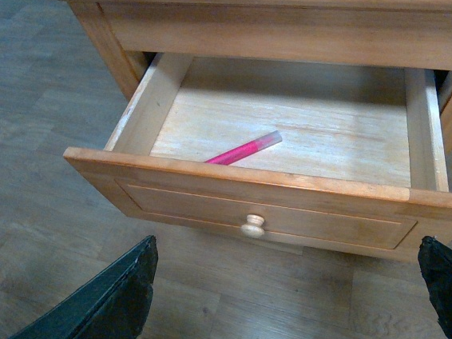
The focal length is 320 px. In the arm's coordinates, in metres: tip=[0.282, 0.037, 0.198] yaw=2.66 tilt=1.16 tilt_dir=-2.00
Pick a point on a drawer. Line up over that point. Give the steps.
Drawer: pixel (275, 186)
Where the gripper would land: below the image
Offset right in the image: about -0.006 m
Offset up in the image: about 0.106 m
Image right, in the arm's axes = (cos(yaw), sin(yaw)) = (cos(2.66), sin(2.66)) = (-0.886, 0.463)
Image up, in the arm's axes = (-sin(yaw), cos(yaw)) = (-0.463, -0.886)
Move = offset right * image right + offset up * image up = -0.006 * (-0.886, 0.463) + 0.106 * (-0.463, -0.886) = (-0.044, -0.097) m
Goal = tip + move = (0.282, 0.037) + (-0.044, -0.097) = (0.238, -0.060) m
Distance to move = sqrt((-0.044)^2 + (-0.097)^2) = 0.107 m
Lined up already (within 0.02 m)? 0.107 >= 0.02, so no
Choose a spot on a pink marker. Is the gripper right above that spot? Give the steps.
Pink marker: pixel (243, 148)
Where the gripper would land: below the image
Offset right in the image: about -0.048 m
Offset up in the image: about 0.224 m
Image right, in the arm's axes = (cos(yaw), sin(yaw)) = (cos(2.66), sin(2.66)) = (-0.886, 0.463)
Image up, in the arm's axes = (-sin(yaw), cos(yaw)) = (-0.463, -0.886)
Move = offset right * image right + offset up * image up = -0.048 * (-0.886, 0.463) + 0.224 * (-0.463, -0.886) = (-0.061, -0.221) m
Goal = tip + move = (0.282, 0.037) + (-0.061, -0.221) = (0.221, -0.184) m
Distance to move = sqrt((-0.061)^2 + (-0.221)^2) = 0.229 m
Lined up (within 0.02 m)? 0.229 >= 0.02, so no
